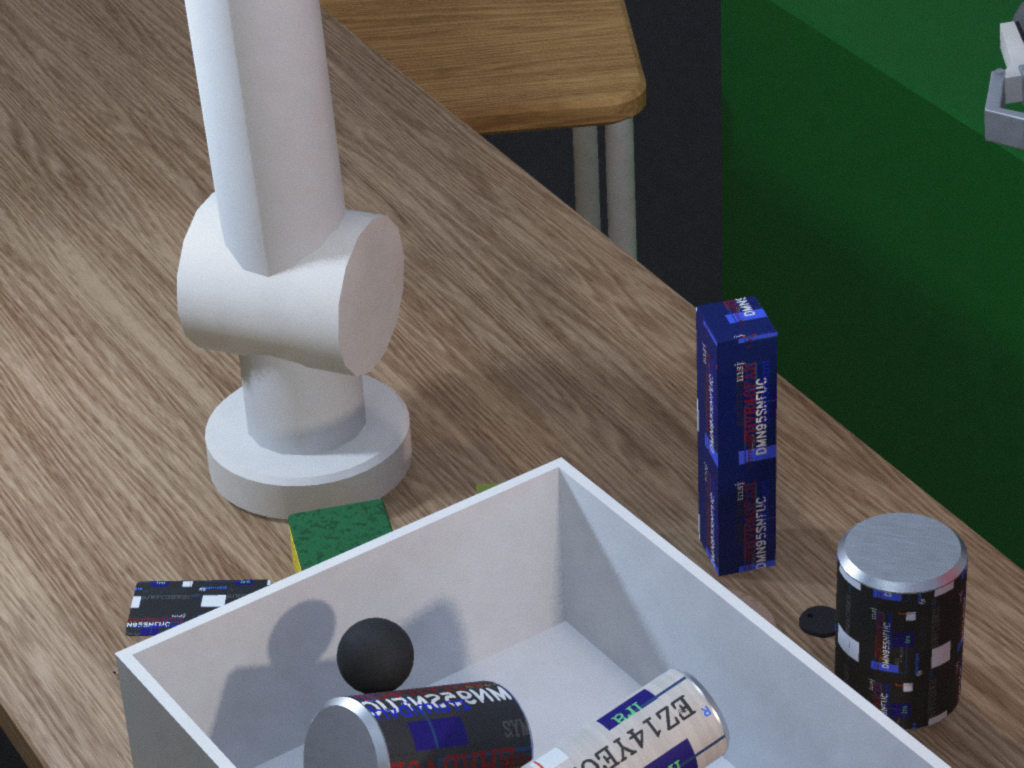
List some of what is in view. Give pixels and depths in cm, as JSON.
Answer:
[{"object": "can", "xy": [902, 616], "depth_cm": 158.4}, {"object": "key", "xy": [818, 621], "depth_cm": 172.0}]

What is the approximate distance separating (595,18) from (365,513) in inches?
46.67

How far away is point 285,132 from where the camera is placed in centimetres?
169.7

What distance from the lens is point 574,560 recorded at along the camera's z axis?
169.3 centimetres

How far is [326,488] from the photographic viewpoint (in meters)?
1.819

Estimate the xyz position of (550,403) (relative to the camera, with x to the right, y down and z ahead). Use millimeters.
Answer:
(27, 13, 1935)

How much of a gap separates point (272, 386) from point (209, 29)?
0.261 meters

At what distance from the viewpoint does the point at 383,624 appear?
1543mm

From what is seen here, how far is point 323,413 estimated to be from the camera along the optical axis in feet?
5.979

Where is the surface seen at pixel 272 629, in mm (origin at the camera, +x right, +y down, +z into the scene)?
(-136, 139, 1592)

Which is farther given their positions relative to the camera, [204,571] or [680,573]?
[204,571]

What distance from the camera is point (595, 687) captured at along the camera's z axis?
1678 mm

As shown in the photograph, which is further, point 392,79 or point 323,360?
point 392,79

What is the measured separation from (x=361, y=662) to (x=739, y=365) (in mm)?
310

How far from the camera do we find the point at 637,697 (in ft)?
4.814

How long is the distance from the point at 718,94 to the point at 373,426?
1.893 meters

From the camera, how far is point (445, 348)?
6.558 ft
